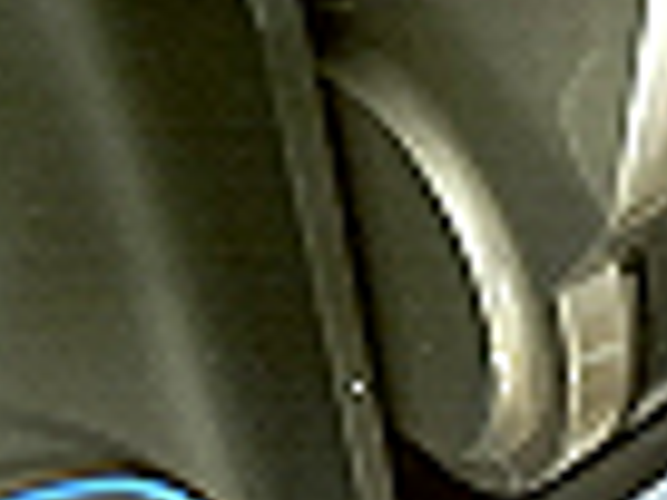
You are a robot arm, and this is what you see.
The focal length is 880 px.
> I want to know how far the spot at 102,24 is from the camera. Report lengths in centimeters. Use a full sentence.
From where the picture was taken, the spot at 102,24 is about 20.2 cm away.
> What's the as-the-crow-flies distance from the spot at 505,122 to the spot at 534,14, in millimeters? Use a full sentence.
Measured in 3D, the distance from the spot at 505,122 to the spot at 534,14 is 21 mm.
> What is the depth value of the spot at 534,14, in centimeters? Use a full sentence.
In this image, the depth of the spot at 534,14 is roughly 14.8 cm.
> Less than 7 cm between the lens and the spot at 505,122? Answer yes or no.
No.
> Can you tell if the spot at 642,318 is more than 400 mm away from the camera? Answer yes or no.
No.
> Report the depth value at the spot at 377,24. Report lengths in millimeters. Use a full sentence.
The camera is separated from the spot at 377,24 by 180 mm.
